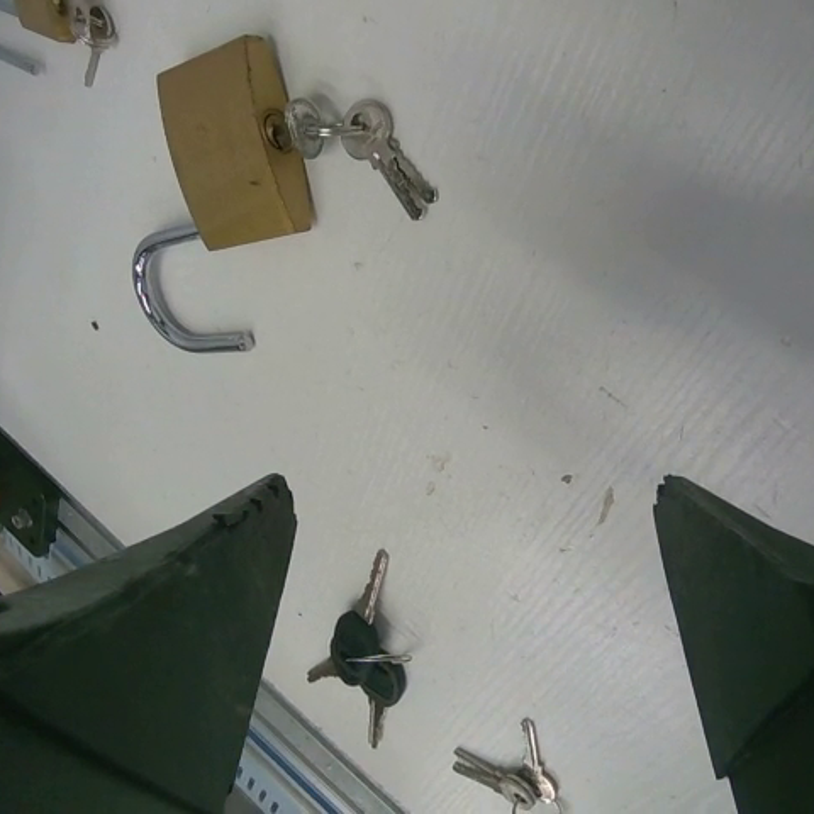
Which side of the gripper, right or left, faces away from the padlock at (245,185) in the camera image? right
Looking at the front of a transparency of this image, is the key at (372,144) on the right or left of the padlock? right
